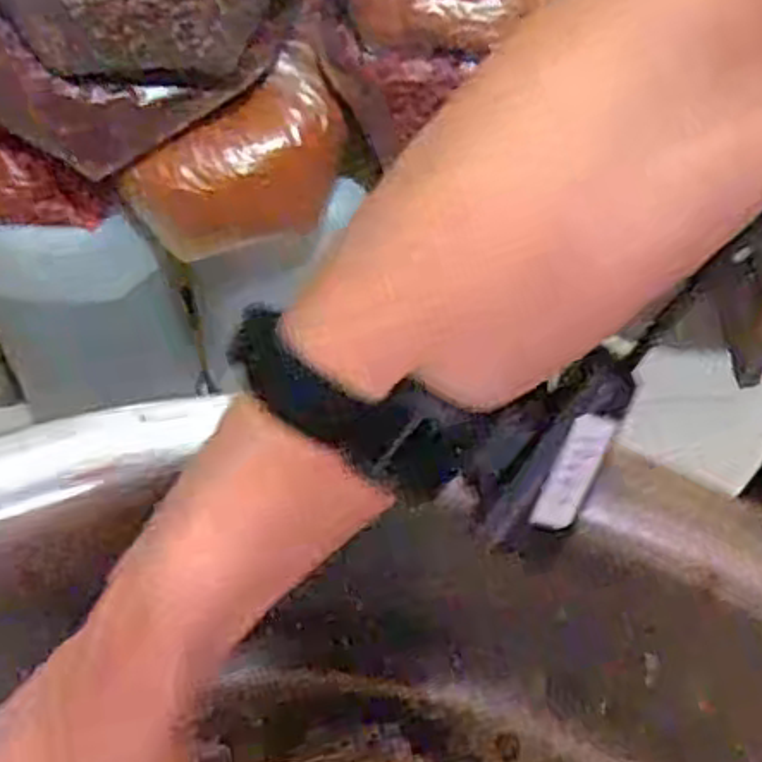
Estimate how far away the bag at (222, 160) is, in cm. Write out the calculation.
Endpoints: (161, 245), (340, 109)
True span ≈ 22.7 cm
Apparent span = √((340 - 161)² + (245 - 109)²) = 225 px
Focal length ≈ 1050 px
Depth = focal length · true span / apparent span = 1050 · 22.7 / 225 = 105.9 cm
